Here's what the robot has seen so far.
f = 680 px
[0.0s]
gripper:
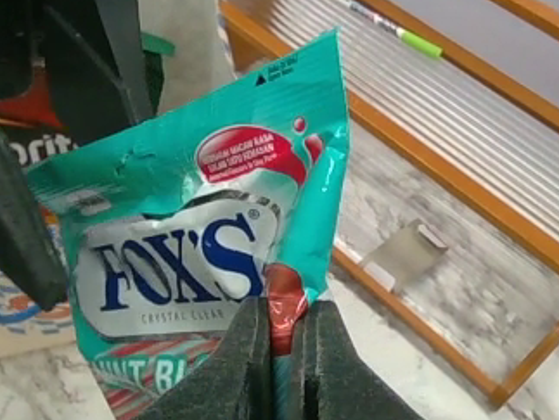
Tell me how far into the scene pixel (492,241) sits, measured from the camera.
approximately 68.3 cm
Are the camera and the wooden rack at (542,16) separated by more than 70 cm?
no
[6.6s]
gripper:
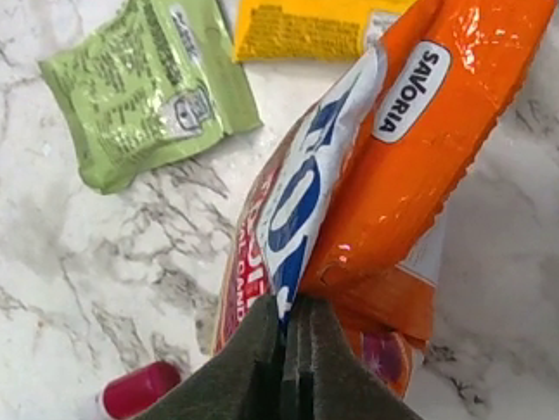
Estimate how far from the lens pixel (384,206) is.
approximately 13.8 cm
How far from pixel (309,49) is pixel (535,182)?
approximately 9.8 cm
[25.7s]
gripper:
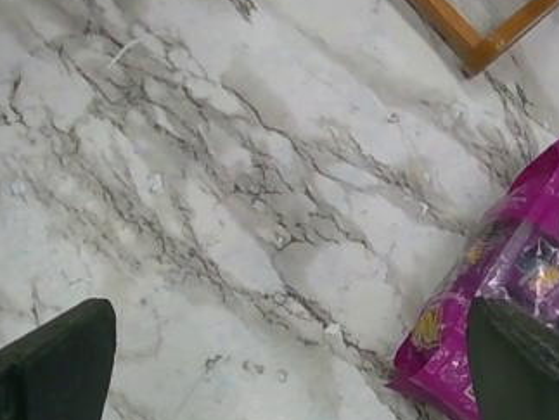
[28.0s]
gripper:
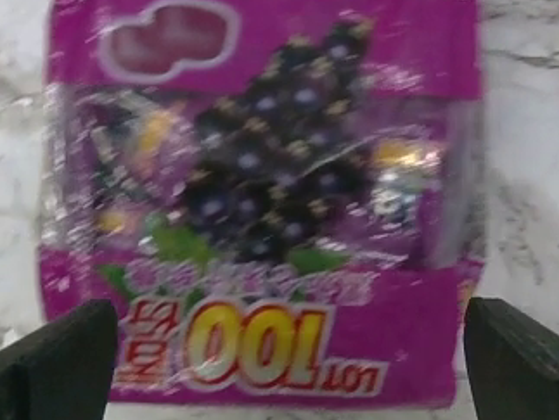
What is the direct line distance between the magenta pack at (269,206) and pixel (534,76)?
approximately 12.1 cm
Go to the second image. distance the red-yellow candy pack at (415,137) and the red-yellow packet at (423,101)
approximately 0.8 cm
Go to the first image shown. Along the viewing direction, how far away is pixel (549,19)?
approximately 42.7 cm
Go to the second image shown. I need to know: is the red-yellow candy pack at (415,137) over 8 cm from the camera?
yes
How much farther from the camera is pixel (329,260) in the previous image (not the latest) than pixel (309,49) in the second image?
11.2 cm
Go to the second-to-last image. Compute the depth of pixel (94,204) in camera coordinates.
approximately 35.8 cm
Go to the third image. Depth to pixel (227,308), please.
approximately 35.5 cm
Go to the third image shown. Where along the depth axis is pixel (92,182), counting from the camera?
approximately 36.2 cm
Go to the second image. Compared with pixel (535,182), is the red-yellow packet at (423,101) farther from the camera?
no
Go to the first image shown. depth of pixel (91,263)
approximately 18.3 cm
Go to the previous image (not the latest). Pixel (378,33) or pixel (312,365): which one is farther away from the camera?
pixel (378,33)
